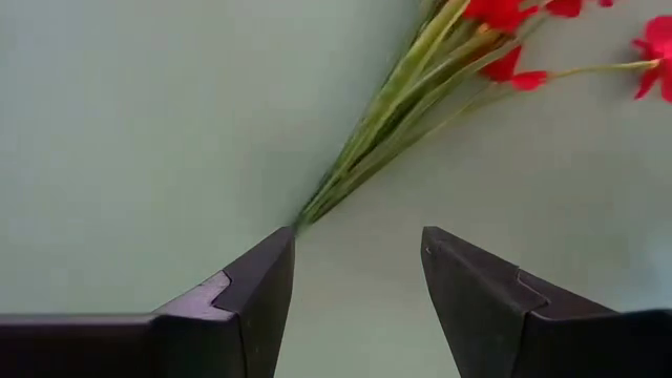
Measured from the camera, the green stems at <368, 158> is 16.9 centimetres away.
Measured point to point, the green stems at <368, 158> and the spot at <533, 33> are 9.9 centimetres apart.
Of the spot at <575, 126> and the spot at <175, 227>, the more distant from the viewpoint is the spot at <175, 227>.
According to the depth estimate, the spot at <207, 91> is 18.4 centimetres from the camera.
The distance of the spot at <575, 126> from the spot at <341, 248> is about 13.3 centimetres.
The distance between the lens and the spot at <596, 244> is 17.2 centimetres.
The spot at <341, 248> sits 18.9 centimetres from the camera.
